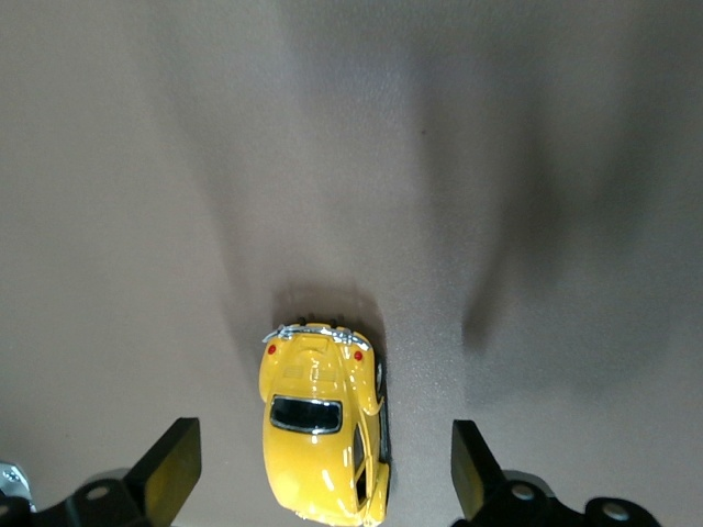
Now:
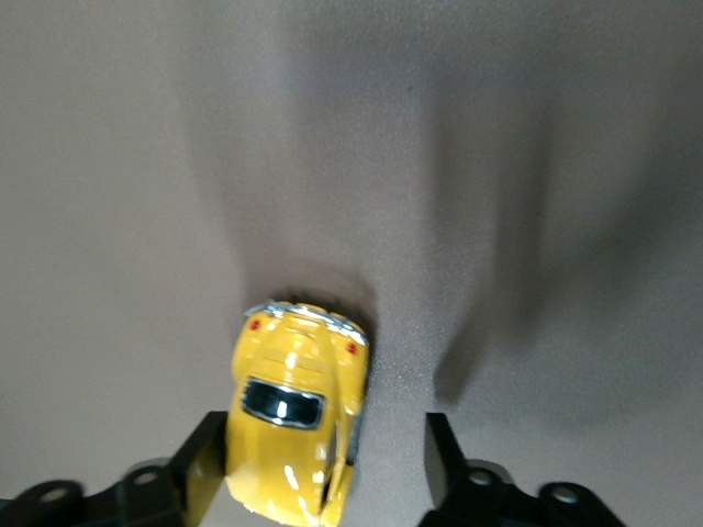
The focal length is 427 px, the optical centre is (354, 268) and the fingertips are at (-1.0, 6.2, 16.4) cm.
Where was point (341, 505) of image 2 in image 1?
[382, 502]
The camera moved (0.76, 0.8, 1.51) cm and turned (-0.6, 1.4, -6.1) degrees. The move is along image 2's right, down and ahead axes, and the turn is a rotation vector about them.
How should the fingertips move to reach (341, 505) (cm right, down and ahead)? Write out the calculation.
Same point in image 1: (382, 502)
Lens distortion: small
With the camera's turn undone = (382, 502) rotated by (0.6, -1.4, 6.1) degrees = (347, 497)
Shift in y = 497 - 505 = -8 px, too small to triangulate
Depth ≈ 14.9 cm
Right of the camera = (x - centre x) · depth / focal length = (341 - 354) · 14.9 / 427 = -0.5 cm
Down from the camera = (y - centre y) · depth / focal length = (505 - 268) · 14.9 / 427 = 8.3 cm
Offset = (right, down, depth) - fingertips = (-0.5, 8.3, 14.9) - (-1.0, 6.2, 16.4) = (0.5, 2.1, -1.5) cm
Would the fingertips close on that exact spot? no
